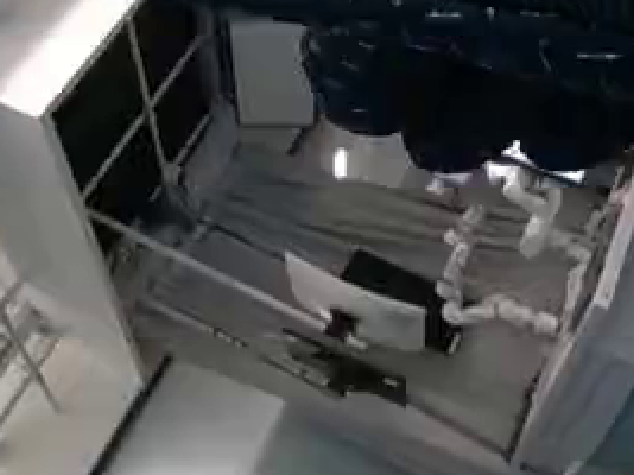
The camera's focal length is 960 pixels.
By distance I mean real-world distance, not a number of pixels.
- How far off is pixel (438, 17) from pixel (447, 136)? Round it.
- roughly 2 inches
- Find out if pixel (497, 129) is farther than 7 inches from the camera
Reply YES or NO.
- NO
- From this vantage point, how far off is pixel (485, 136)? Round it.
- roughly 5 inches
